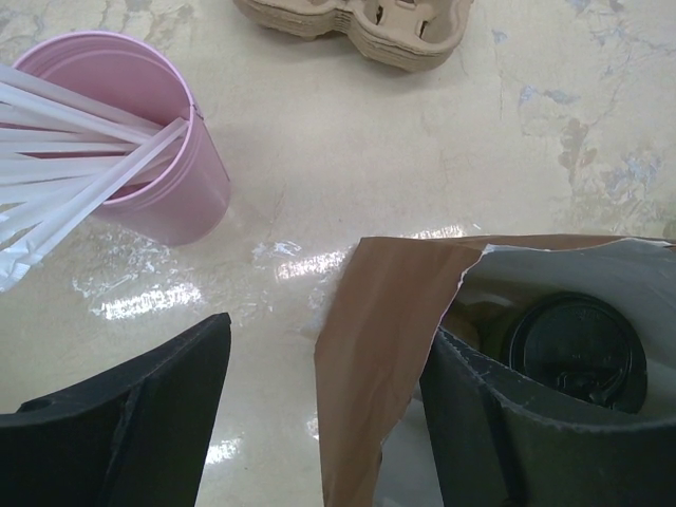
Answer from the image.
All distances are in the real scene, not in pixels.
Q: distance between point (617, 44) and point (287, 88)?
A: Roughly 0.380 metres
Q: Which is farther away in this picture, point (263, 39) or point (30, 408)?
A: Point (263, 39)
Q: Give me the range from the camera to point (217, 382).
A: Roughly 0.132 metres
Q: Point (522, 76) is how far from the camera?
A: Roughly 0.445 metres
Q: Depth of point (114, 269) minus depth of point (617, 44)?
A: Roughly -0.098 metres
